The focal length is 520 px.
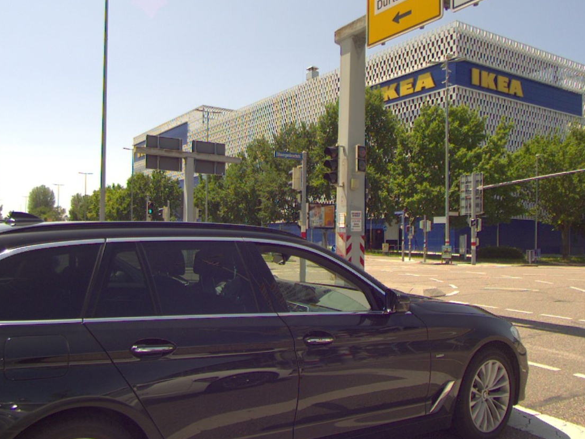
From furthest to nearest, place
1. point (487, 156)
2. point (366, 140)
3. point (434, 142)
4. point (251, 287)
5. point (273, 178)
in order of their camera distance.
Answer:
point (273, 178) > point (366, 140) > point (434, 142) > point (487, 156) > point (251, 287)

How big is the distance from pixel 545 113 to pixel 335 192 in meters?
82.8

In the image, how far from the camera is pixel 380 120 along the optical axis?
63913 millimetres

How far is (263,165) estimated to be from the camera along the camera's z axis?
3155 inches

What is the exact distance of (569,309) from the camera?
35.2ft

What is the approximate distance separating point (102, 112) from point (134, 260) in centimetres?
2196

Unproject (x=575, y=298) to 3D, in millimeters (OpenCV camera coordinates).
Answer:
(6346, 1730, 12765)

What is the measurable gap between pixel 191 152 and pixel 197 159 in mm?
831

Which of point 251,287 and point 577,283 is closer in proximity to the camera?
point 251,287

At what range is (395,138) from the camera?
5774 cm

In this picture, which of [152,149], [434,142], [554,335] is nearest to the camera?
[554,335]

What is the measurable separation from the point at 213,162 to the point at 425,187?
94.9ft

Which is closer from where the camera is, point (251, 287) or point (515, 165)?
point (251, 287)

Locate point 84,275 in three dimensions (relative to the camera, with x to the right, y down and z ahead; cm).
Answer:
(-95, 25, 228)

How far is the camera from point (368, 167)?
58838mm

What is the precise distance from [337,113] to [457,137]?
45931 mm

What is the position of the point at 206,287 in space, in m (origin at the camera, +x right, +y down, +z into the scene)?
(-0.64, 0.48, 3.77)

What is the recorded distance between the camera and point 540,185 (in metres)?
55.6

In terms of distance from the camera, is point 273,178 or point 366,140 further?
point 273,178

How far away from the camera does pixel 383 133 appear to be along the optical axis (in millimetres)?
63550

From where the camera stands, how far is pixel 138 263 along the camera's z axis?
2.39 meters

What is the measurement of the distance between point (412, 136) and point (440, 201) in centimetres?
722

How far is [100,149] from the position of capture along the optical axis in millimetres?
22330
